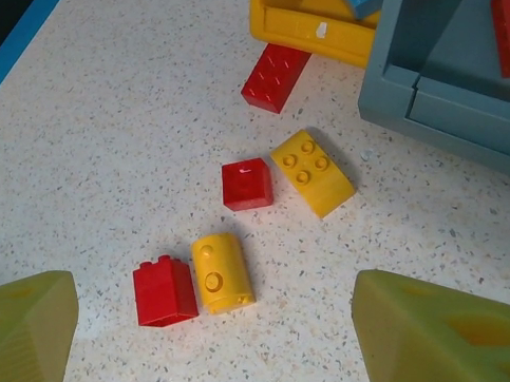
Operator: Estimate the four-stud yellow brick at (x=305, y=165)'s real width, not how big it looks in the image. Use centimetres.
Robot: Somewhere near 3 cm.
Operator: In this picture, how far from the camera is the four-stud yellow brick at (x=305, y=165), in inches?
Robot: I'd estimate 11 in.
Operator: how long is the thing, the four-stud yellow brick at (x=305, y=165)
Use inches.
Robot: It's 2 in long.
